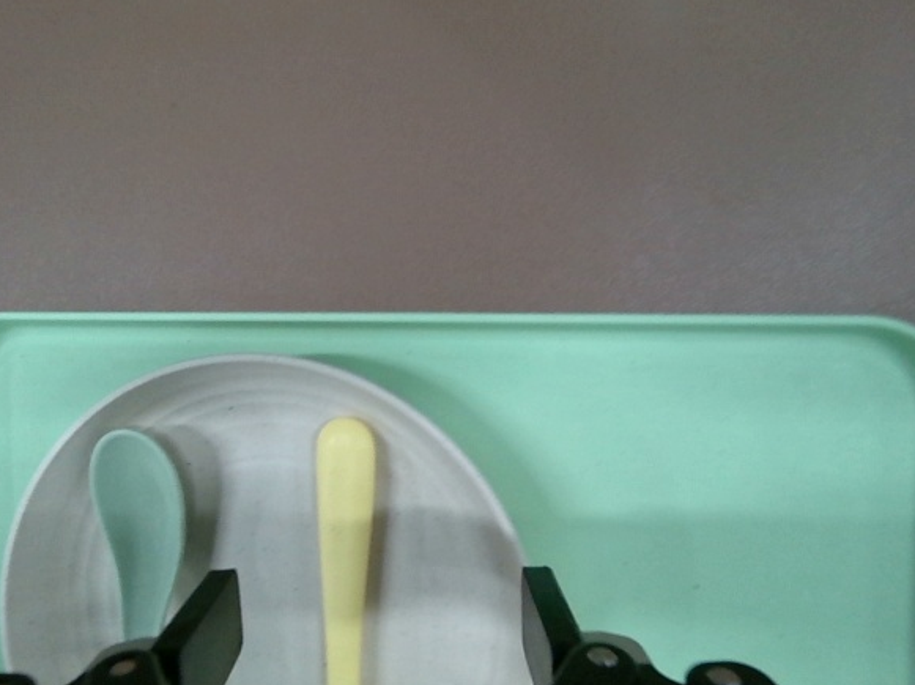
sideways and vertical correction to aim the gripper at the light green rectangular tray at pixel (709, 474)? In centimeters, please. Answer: right by 11.3, up by 1.6
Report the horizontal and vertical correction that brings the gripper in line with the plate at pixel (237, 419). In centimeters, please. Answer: left by 5.9, up by 3.1
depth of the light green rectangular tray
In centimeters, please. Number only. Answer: 21.3
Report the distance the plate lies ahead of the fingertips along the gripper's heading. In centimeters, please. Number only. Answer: 7.5
